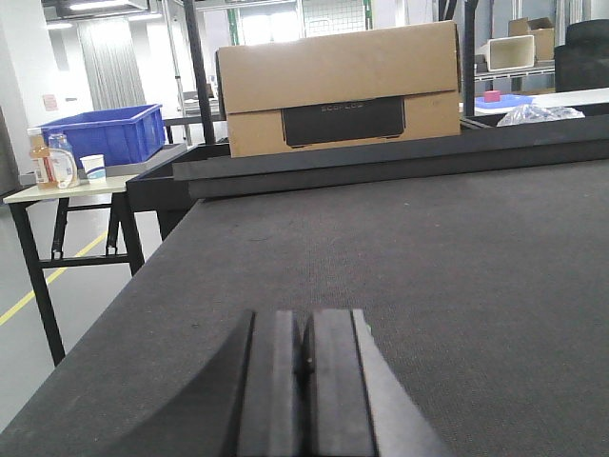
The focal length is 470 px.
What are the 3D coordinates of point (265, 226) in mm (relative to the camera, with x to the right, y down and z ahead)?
(-44, 31, 762)

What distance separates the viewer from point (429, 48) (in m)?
0.908

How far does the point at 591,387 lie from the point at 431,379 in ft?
0.353

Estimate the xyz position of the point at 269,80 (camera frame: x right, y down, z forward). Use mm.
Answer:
(-45, -245, 908)

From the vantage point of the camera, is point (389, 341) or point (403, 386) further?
point (389, 341)

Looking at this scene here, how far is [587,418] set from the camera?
304 millimetres

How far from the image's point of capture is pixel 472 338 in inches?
15.83

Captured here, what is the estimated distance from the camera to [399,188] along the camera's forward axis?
86.6cm

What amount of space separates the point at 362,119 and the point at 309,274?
0.471 m

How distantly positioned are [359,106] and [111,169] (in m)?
0.820

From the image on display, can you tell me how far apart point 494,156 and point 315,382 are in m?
0.926

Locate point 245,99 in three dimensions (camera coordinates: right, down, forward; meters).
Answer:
(-0.092, -0.209, 0.914)

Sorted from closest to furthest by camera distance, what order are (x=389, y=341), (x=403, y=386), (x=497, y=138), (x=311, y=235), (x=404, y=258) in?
(x=403, y=386), (x=389, y=341), (x=404, y=258), (x=311, y=235), (x=497, y=138)

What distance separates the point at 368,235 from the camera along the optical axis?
66.0 cm

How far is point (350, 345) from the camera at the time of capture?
0.096m

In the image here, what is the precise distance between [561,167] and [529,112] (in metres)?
0.367

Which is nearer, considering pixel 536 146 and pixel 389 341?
pixel 389 341

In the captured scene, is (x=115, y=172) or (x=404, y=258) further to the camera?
(x=115, y=172)

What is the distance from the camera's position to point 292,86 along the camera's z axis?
913 mm

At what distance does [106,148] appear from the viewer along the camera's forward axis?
4.690 feet

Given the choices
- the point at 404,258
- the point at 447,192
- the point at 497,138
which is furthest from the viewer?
the point at 497,138

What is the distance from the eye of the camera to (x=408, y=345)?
40.2 cm

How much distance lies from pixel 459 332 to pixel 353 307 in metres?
0.105
